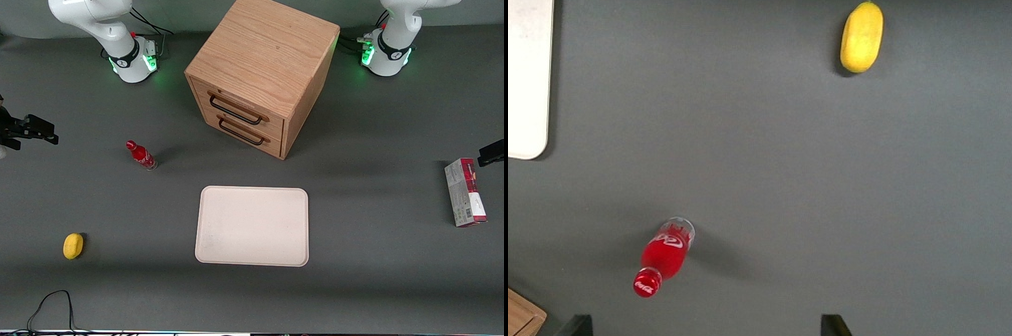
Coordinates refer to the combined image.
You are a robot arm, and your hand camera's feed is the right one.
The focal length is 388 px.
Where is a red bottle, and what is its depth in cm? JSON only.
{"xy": [664, 255], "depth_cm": 47.8}
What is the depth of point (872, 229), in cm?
59.5
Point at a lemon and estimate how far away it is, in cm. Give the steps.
Location: (861, 36)
Endpoints: (853, 73), (869, 1)
Size in pixels = √((869 - 853)² + (73 - 1)²) = 74 px
Real size ≈ 9.3 cm
Distance = focal length · real size / size in pixels = 388 · 9.3 / 74 = 48.8 cm
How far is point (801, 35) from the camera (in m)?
0.543
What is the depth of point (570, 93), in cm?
57.3
